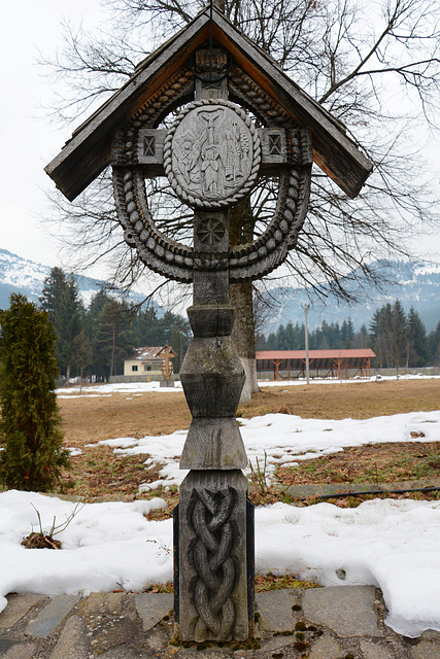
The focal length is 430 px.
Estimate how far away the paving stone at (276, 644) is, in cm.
202.7
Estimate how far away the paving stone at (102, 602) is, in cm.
236.9
